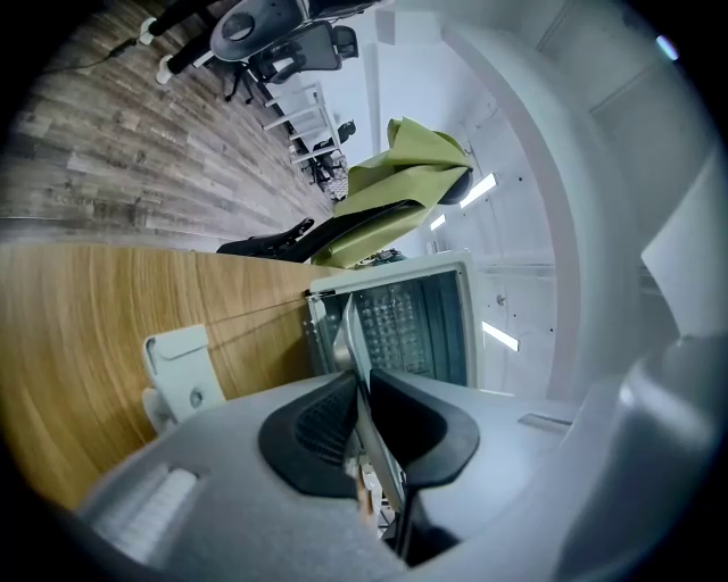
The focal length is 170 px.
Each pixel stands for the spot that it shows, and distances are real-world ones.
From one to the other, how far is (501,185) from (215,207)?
3943mm

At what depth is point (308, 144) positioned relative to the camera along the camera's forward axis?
8.424 feet

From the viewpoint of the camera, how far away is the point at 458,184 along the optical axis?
33.9cm

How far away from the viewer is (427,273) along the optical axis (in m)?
0.241

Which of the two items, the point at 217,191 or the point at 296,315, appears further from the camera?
the point at 217,191

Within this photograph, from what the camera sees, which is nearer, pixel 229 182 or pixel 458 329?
pixel 458 329

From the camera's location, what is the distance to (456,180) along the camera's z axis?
332 millimetres

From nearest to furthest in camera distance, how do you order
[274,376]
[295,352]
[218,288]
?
1. [218,288]
2. [274,376]
3. [295,352]

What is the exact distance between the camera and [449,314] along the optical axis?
285 millimetres

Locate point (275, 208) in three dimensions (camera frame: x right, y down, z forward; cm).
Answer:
(-94.6, -89.4, 167.0)

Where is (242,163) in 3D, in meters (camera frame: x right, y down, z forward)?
(-1.084, -1.156, 1.162)

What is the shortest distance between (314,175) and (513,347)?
4.847 metres

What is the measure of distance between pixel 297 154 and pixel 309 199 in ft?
2.745

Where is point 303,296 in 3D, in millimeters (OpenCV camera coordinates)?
(-99, 11, 280)

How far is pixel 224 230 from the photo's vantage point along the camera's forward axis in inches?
37.39

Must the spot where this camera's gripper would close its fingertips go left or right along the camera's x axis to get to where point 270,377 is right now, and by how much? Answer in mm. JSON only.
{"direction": "left", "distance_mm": 107}

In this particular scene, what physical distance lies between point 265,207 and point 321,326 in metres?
1.764

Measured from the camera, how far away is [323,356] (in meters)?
0.254

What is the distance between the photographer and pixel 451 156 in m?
0.315

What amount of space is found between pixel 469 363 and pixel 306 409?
0.908 ft

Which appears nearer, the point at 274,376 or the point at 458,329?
the point at 274,376

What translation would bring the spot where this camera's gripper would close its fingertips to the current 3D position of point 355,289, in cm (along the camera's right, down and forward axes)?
(-1.8, -5.4, 14.8)

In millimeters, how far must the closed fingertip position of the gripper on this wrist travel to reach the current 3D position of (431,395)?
48

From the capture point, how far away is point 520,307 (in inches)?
101.30

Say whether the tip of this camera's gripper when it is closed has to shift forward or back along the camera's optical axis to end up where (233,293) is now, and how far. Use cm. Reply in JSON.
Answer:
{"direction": "forward", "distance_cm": 3.2}

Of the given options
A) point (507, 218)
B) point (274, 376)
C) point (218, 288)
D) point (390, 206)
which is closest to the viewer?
point (218, 288)

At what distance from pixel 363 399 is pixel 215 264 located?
6.49 inches
